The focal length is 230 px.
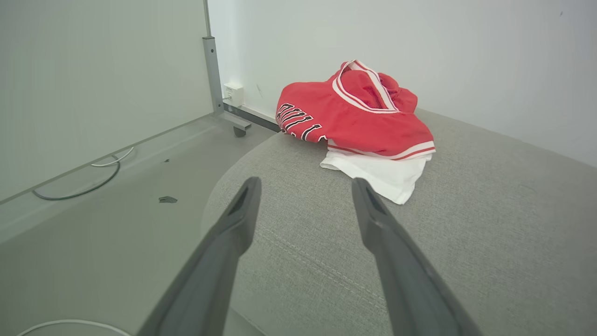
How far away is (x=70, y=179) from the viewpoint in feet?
2.36

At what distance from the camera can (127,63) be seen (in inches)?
26.44

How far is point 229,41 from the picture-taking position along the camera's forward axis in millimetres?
923

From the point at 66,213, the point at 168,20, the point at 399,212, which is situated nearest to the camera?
the point at 399,212

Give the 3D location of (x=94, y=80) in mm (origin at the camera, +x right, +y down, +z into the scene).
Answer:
(-594, -281, 624)

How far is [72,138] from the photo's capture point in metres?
0.64

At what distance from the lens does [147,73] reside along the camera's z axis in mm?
728

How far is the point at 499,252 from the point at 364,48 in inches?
26.59

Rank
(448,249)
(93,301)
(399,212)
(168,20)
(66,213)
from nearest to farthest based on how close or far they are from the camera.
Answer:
(448,249) → (399,212) → (93,301) → (66,213) → (168,20)

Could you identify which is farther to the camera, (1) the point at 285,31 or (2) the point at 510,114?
(1) the point at 285,31

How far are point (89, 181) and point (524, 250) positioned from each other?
1072 millimetres

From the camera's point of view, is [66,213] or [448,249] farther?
[66,213]

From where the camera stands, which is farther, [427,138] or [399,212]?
[427,138]

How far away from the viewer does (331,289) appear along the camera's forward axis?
21.8 centimetres

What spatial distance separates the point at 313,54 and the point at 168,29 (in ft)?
1.62

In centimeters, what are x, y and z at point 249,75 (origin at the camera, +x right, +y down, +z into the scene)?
(-21.7, -44.8, 98.2)

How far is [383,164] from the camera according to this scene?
295mm

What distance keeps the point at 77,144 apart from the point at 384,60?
3.197ft

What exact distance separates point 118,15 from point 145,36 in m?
0.08

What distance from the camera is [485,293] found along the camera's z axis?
204 mm

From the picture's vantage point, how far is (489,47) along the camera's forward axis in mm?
543

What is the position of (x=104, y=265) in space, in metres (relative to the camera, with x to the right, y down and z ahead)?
(-0.458, 0.209, 0.509)

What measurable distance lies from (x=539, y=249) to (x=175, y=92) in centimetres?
101.7
